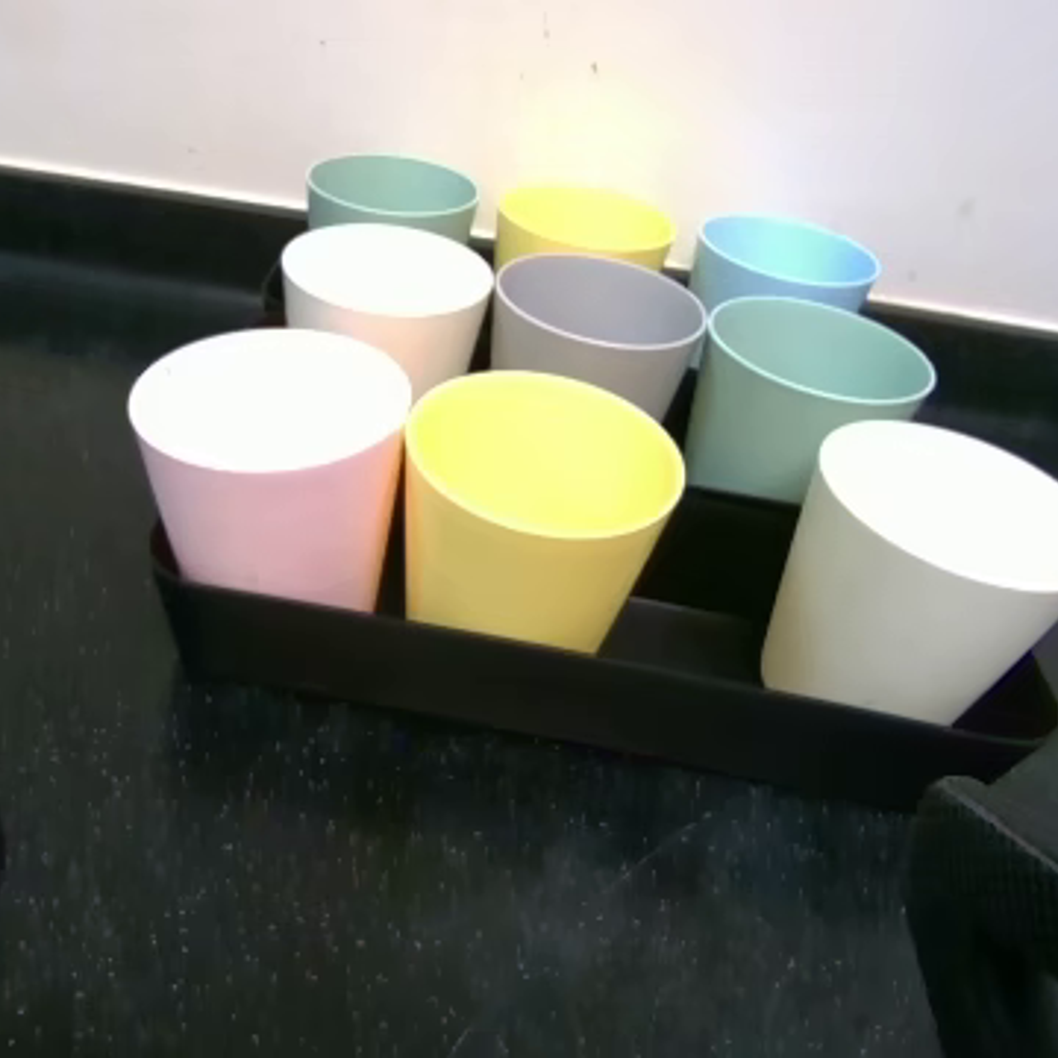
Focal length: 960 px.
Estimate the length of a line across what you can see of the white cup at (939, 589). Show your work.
True size ≈ 8.5 cm
Edges: (908, 717), (978, 438)
Size in pixels = √((978 − 908)² + (717 − 438)²) = 288 px
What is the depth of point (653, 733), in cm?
27.5
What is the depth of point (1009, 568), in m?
0.264
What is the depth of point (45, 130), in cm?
49.9
